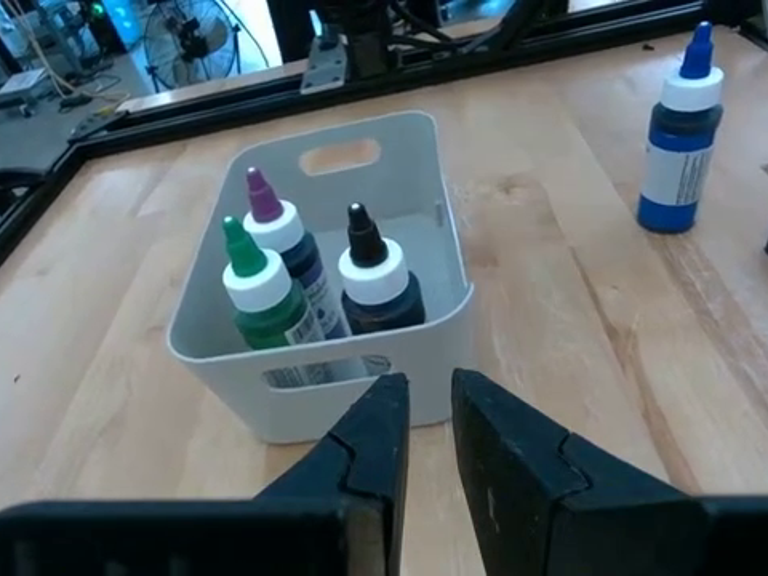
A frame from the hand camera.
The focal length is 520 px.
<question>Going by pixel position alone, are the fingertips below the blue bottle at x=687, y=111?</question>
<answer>Yes.</answer>
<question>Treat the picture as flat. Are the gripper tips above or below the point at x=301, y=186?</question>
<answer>Below.</answer>
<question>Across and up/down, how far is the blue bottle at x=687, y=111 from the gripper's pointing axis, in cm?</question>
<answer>Right by 15.3 cm, then up by 5.3 cm.</answer>
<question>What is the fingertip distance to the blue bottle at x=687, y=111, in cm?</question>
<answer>Approx. 25.1 cm.</answer>
